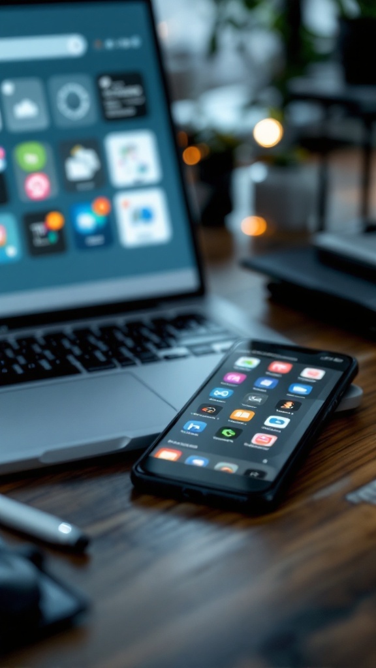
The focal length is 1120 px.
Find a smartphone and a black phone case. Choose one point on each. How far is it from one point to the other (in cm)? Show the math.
Smartphone: pixel (245, 426), depth ≈ 63.5 cm
Black phone case: pixel (241, 498), depth ≈ 59.2 cm
Offset in the image plane ≈ 3.5 cm
Depth offset = 63.5 - 59.2 = 4.3 cm
Straight-line distance = sqrt(offset in the image plane^2 + depth offset^2) = sqrt(3.5^2 + 4.3^2) = 5.5 cm
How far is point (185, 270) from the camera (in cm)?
83.1
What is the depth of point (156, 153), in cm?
83.1
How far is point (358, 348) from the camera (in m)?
0.787
